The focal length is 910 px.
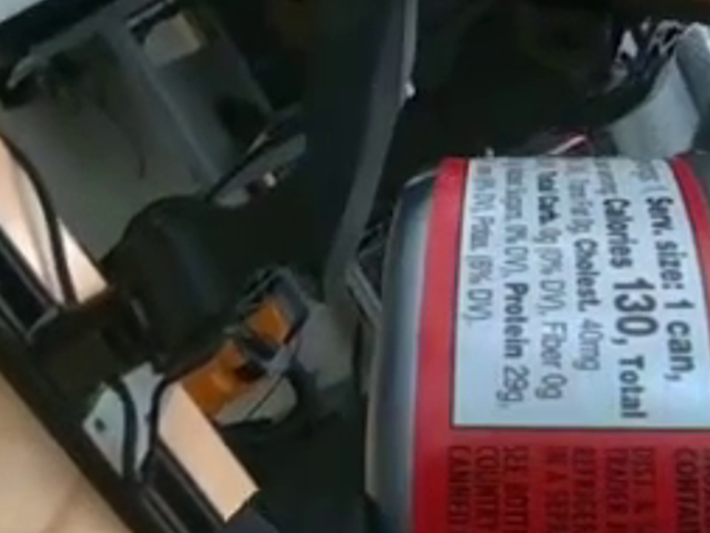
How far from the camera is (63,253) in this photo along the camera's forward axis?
27.27 inches

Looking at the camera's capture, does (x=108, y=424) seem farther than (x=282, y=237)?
Yes

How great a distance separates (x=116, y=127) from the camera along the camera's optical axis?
9.573ft

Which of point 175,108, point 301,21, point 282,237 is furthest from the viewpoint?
point 175,108

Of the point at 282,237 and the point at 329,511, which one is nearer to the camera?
the point at 329,511

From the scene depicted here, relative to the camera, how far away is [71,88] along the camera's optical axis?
286.0cm

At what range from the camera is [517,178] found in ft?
0.315

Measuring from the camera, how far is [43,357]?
588 mm

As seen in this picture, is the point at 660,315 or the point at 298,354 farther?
the point at 298,354

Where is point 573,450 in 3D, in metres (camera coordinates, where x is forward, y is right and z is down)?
(0.074, 0.018, 0.015)

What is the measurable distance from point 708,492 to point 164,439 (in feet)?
2.131

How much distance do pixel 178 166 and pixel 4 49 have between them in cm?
58.8

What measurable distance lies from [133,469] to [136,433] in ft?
0.079

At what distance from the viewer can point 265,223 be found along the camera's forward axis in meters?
0.547

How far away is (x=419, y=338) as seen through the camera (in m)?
0.081

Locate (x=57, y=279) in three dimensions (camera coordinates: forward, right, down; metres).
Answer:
(0.670, -0.209, 0.009)

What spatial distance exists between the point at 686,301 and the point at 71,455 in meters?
0.579

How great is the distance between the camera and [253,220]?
54.7 centimetres

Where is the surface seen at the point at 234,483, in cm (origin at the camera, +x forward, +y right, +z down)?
(77.6, -9.9, 18.4)

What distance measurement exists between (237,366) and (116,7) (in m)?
1.140

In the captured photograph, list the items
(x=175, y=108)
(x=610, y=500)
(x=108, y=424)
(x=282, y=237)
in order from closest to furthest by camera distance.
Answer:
1. (x=610, y=500)
2. (x=282, y=237)
3. (x=108, y=424)
4. (x=175, y=108)

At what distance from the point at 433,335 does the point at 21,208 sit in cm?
65.7

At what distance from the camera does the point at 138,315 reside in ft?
1.871
